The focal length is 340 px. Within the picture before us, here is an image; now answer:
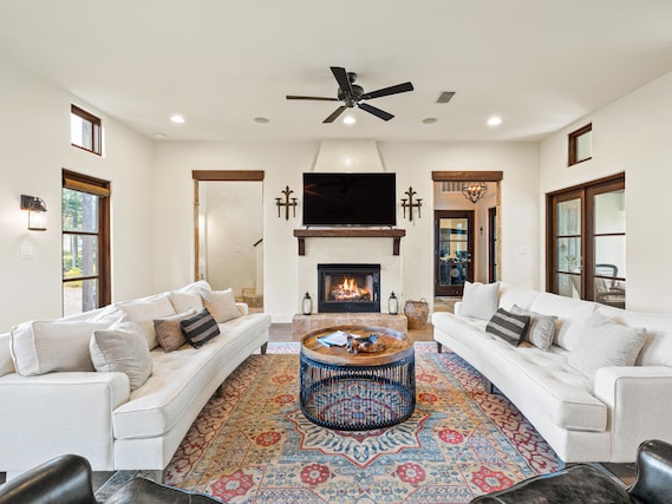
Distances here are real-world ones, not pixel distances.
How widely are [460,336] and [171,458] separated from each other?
8.27 feet

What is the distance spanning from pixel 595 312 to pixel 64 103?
17.7 ft

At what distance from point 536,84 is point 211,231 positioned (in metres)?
6.45

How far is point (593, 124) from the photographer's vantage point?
162 inches

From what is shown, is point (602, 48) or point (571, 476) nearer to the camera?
point (571, 476)

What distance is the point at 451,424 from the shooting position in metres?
2.35

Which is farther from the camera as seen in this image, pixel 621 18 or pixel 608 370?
pixel 621 18

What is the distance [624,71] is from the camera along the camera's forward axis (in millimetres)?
3120

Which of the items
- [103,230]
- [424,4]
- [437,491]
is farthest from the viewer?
[103,230]

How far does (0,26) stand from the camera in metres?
2.69

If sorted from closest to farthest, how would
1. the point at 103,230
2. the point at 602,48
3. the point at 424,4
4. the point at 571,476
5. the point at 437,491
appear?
the point at 571,476, the point at 437,491, the point at 424,4, the point at 602,48, the point at 103,230

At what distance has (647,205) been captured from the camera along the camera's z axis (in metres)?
3.37

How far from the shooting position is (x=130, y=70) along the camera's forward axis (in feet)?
10.8

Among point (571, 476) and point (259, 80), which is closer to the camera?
point (571, 476)

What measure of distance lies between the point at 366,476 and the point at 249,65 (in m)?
3.34

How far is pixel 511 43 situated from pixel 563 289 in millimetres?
3789

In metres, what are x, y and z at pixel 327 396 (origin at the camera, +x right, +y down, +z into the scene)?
(-0.06, 1.17, 2.77)

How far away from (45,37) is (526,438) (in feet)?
15.1

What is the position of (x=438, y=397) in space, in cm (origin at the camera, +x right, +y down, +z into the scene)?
(84, 119, 275)

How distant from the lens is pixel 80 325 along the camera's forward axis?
207 cm

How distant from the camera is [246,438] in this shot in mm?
2247

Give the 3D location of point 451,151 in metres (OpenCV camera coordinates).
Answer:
(1.88, -1.62, 5.42)

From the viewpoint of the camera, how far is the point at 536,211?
5.37 meters
